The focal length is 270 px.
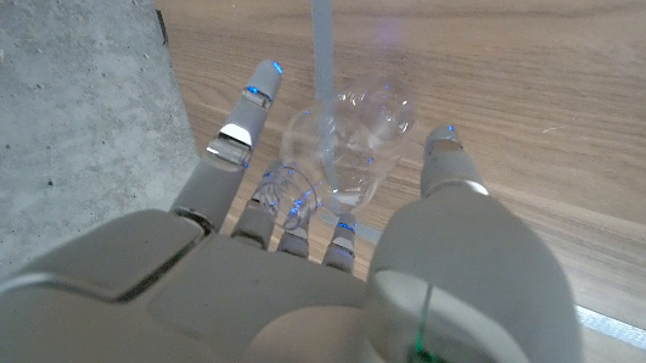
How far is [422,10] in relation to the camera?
0.176m

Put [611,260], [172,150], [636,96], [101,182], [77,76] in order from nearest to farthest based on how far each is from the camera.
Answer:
[636,96]
[611,260]
[77,76]
[101,182]
[172,150]

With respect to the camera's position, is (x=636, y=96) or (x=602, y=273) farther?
(x=602, y=273)

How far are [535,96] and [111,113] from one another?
397mm

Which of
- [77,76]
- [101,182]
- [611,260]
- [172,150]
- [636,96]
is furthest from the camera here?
[172,150]

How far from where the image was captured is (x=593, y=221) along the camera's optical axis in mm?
170

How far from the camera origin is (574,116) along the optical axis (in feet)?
0.504

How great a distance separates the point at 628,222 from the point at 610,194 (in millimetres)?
22

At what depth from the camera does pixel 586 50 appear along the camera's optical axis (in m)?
0.140

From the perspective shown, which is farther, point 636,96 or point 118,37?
point 118,37

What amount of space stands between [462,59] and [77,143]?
369 mm

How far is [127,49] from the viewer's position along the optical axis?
314 mm

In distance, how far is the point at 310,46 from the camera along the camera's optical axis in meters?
0.234

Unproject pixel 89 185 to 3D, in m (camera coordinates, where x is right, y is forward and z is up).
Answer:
(-0.256, 0.318, -0.005)

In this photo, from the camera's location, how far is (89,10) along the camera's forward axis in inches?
11.10

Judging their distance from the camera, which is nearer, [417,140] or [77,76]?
[417,140]

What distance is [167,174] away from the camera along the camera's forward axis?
0.387 metres

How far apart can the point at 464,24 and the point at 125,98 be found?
348mm

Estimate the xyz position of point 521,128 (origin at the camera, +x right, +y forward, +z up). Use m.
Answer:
(0.133, 0.172, 0.033)

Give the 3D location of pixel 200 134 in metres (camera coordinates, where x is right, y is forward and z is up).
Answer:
(-0.168, 0.388, 0.059)

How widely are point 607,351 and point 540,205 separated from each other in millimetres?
137

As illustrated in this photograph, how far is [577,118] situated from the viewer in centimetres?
15.3

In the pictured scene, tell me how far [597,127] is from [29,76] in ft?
1.441
